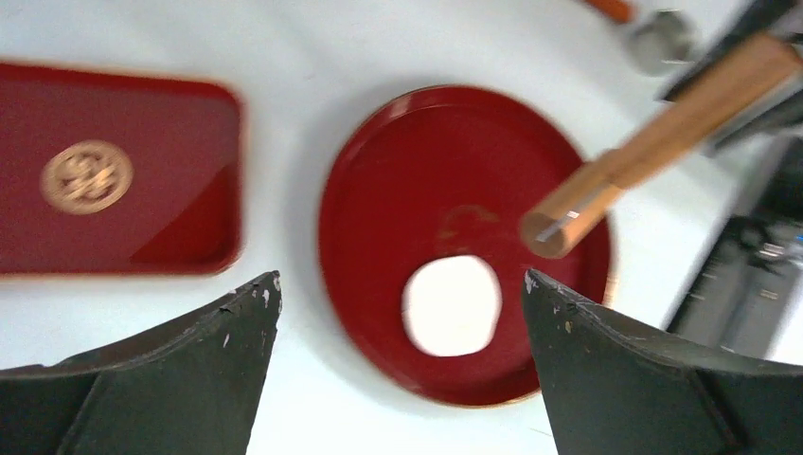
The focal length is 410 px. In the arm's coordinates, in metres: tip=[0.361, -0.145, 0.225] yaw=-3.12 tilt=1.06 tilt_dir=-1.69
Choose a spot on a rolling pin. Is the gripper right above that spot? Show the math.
Rolling pin: pixel (765, 62)
Where the gripper would land: (343, 291)
Gap right in the image ≈ 0.144 m
Gap up in the image ≈ 0.087 m
Image right, in the arm's axes = (cos(yaw), sin(yaw)) = (cos(-3.12), sin(-3.12)) = (-1.000, -0.022)
Image up, in the arm's axes = (-sin(yaw), cos(yaw)) = (0.022, -1.000)
Move = gap right × image right + gap up × image up = 0.144 × (-1.000, -0.022) + 0.087 × (0.022, -1.000) = (-0.142, -0.090) m
Target = tip + move = (0.361, -0.145) + (-0.142, -0.090) = (0.219, -0.235) m
Length of the move = √((-0.142)² + (-0.090)²) = 0.168 m
Lined up (within 0.02 m)? 0.168 ≥ 0.02, so no
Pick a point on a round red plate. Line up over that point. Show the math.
Round red plate: pixel (453, 160)
Where the gripper would land: (343, 291)
Gap right in the image ≈ 0.105 m
Gap up in the image ≈ 0.129 m
Image right, in the arm's axes = (cos(yaw), sin(yaw)) = (cos(-3.12), sin(-3.12)) = (-1.000, -0.022)
Image up, in the arm's axes = (-sin(yaw), cos(yaw)) = (0.022, -1.000)
Move = gap right × image right + gap up × image up = 0.105 × (-1.000, -0.022) + 0.129 × (0.022, -1.000) = (-0.102, -0.131) m
Target = tip + move = (0.361, -0.145) + (-0.102, -0.131) = (0.259, -0.276) m
Length of the move = √((-0.102)² + (-0.131)²) = 0.166 m
Lined up already (within 0.02 m)? 0.166 ≥ 0.02, so no
